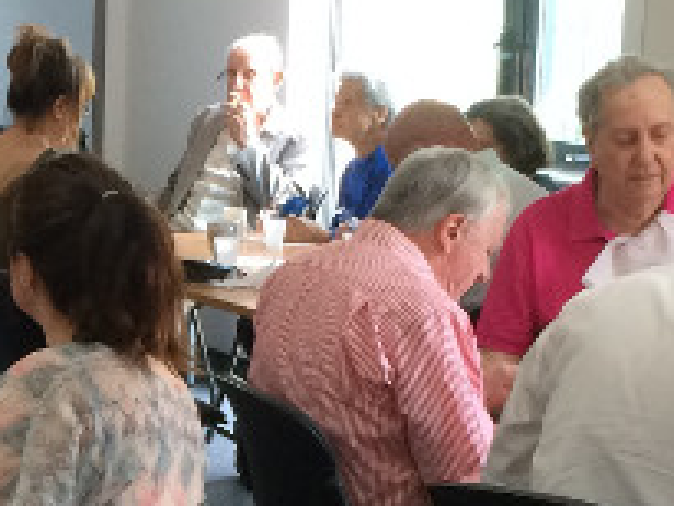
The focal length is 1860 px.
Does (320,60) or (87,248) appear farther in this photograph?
(320,60)

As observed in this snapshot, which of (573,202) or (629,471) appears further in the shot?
(573,202)

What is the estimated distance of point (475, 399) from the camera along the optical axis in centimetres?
354

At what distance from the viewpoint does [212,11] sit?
26.8 ft

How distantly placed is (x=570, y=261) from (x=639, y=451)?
1.44m

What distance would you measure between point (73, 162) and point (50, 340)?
27cm

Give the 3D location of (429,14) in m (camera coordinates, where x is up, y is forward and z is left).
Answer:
(0.96, 7.73, -0.35)

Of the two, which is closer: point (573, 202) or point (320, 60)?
point (573, 202)

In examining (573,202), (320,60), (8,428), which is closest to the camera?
(8,428)

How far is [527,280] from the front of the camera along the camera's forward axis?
14.4 ft

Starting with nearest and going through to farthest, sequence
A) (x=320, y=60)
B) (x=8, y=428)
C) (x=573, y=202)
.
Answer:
(x=8, y=428) < (x=573, y=202) < (x=320, y=60)

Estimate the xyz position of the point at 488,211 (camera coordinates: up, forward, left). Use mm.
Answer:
(80, 3804, -289)

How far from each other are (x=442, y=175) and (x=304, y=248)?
2008mm

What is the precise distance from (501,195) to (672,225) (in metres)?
0.67

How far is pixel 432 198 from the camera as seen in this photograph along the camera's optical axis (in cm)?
372

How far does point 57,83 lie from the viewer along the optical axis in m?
5.55

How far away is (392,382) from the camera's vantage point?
11.5 feet

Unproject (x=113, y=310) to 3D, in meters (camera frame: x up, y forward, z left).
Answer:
(-0.08, 2.67, 0.32)

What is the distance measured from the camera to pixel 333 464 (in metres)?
3.30

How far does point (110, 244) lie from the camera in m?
2.66

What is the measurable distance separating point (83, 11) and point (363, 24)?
149cm

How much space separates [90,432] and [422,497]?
1.14 m

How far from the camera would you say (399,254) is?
3567 mm
